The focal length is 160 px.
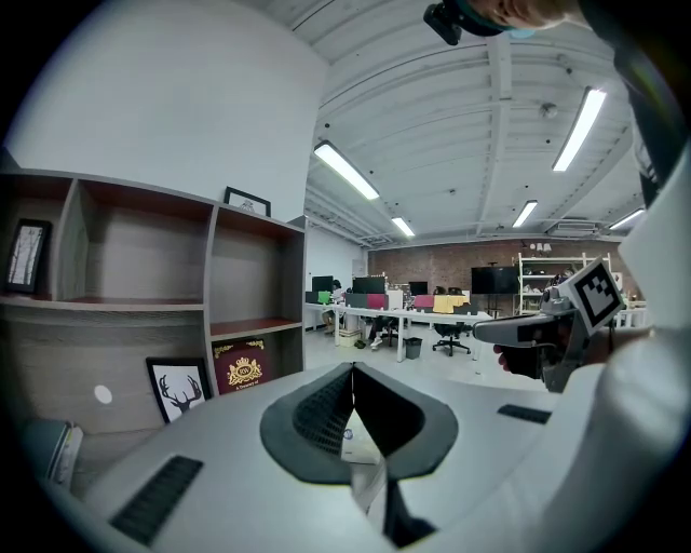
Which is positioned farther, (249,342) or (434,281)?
(434,281)

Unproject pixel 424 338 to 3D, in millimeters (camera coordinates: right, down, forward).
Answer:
(1628, 1237, 3151)

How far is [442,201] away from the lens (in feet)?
9.06

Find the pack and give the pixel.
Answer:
[363,443]

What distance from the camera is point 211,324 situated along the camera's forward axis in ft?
1.10

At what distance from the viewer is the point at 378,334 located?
279.2cm

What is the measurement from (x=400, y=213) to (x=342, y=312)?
2.55m

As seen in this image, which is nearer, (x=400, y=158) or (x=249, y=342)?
(x=249, y=342)

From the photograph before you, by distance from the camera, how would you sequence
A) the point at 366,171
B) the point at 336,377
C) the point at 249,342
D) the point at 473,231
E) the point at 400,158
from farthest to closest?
the point at 473,231 > the point at 366,171 > the point at 400,158 > the point at 249,342 > the point at 336,377

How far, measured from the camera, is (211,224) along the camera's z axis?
0.26 metres

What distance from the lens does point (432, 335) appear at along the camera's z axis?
336.1 cm

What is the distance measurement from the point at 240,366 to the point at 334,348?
2571mm

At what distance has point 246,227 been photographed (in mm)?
397

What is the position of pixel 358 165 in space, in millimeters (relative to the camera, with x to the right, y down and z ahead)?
(161, -1656, 2066)

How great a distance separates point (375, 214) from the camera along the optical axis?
353.5 centimetres

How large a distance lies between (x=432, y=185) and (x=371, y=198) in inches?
45.23

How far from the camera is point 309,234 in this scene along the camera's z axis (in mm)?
3858

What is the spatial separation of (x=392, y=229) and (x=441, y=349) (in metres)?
3.26
